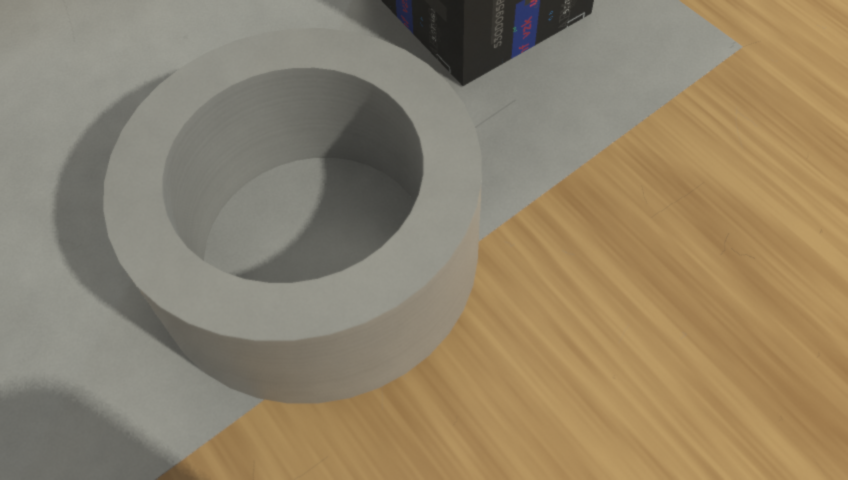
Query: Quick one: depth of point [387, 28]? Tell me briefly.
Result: Depth: 34cm.
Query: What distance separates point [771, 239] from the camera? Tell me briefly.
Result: 29cm, roughly.
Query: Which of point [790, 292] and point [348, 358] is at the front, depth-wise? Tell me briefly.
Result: I'd say point [348, 358].
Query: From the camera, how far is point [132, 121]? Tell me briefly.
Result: Its depth is about 26cm.
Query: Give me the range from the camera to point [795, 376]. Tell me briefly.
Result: 26cm.
